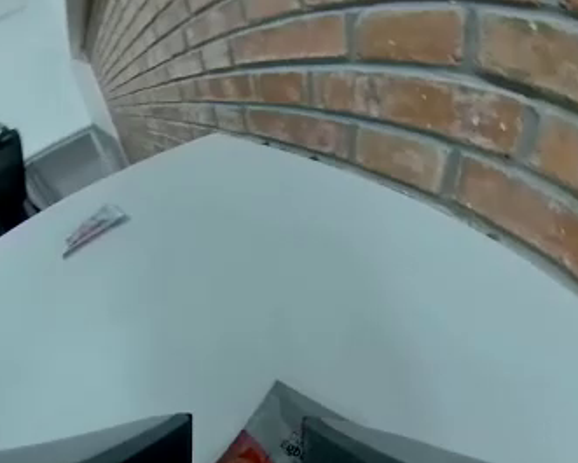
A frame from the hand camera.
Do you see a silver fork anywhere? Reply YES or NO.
NO.

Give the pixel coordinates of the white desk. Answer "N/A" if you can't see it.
[357, 275]

